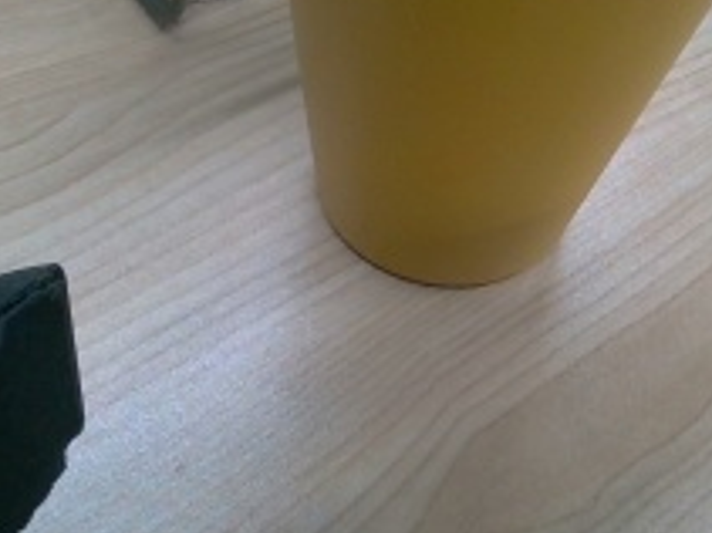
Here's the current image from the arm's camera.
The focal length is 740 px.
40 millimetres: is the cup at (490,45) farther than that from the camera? Yes.
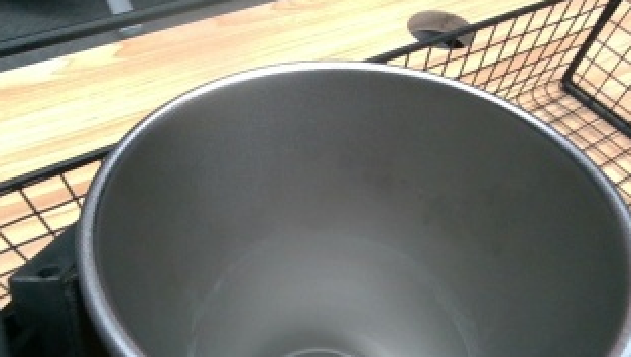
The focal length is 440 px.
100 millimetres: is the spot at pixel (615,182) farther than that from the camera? Yes.
